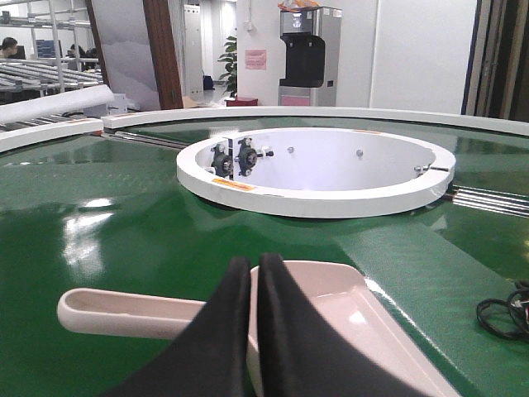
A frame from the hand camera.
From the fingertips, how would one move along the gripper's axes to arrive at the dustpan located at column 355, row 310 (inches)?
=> 4.2 right, 7.8 down and 9.0 forward
